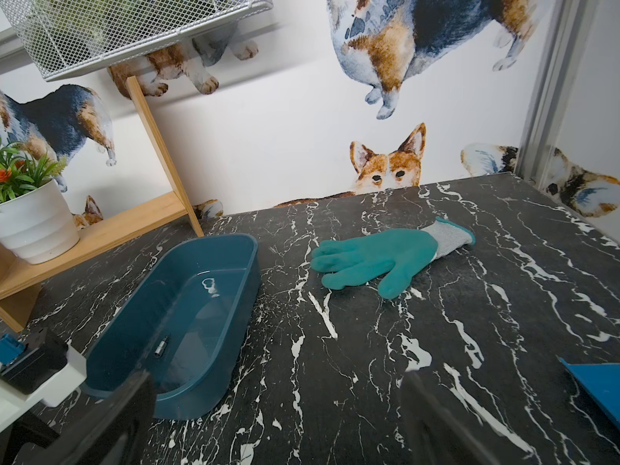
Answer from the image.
Q: Can you tell how far the spot at column 261, row 115 is from the camera, in cm? Round it. Spell it out.
A: Fifty-five centimetres.
Q: Depth of the glove at column 380, row 261 from the viewer, in cm? Round it. Spell it out.
A: Thirty-eight centimetres.
Q: Is the spot at column 220, row 244 more distant from the camera than 50 centimetres? Answer yes or no.
A: No.
Q: Is the spot at column 546, row 421 located more distant from the camera compared to the spot at column 388, row 178? Answer yes or no.
A: No.
Q: Where along the depth axis is the spot at column 472, row 279, counting from the camera, in cm? Round it. Spell it out.
A: Thirty-six centimetres.
